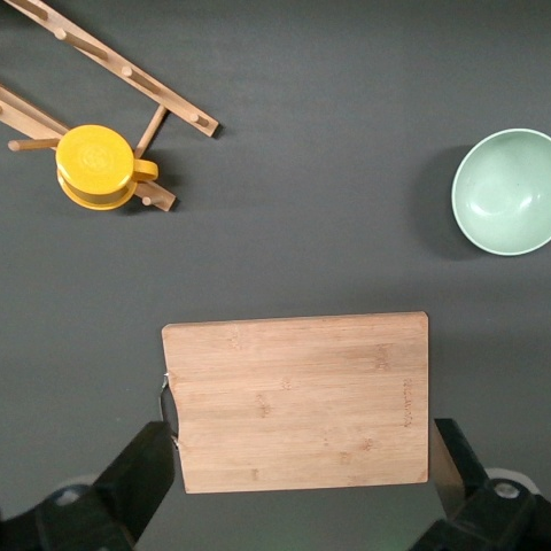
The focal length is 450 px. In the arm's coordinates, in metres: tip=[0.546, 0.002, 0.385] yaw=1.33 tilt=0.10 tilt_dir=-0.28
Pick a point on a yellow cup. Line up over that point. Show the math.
Yellow cup: at (100, 171)
Spot straight below the gripper: (324, 269)
Error right in the image: about -0.210 m
Error up in the image: about 0.117 m
Image right, in the arm's axes = (cos(yaw), sin(yaw)) = (cos(1.33), sin(1.33)) = (0.238, 0.971)
Image up, in the arm's axes = (-sin(yaw), cos(yaw)) = (-0.971, 0.238)
Move = error right * image right + error up * image up = -0.210 * (0.238, 0.971) + 0.117 * (-0.971, 0.238) = (-0.164, -0.176) m
Goal = tip + move = (0.546, 0.002) + (-0.164, -0.176) = (0.382, -0.174) m
Distance to move = sqrt((-0.164)^2 + (-0.176)^2) = 0.241 m
Lined up already (within 0.02 m)? 0.241 >= 0.02, so no
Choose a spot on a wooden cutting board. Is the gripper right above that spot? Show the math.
Wooden cutting board: at (294, 402)
Spot straight below the gripper: (324, 269)
Error right in the image: about -0.042 m
Error up in the image: about -0.172 m
Image right, in the arm's axes = (cos(yaw), sin(yaw)) = (cos(1.33), sin(1.33)) = (0.238, 0.971)
Image up, in the arm's axes = (-sin(yaw), cos(yaw)) = (-0.971, 0.238)
Move = error right * image right + error up * image up = -0.042 * (0.238, 0.971) + (-0.172) * (-0.971, 0.238) = (0.157, -0.082) m
Goal = tip + move = (0.546, 0.002) + (0.157, -0.082) = (0.703, -0.080) m
Distance to move = sqrt(0.157^2 + (-0.082)^2) = 0.177 m
Lined up (within 0.02 m)? 0.177 >= 0.02, so no
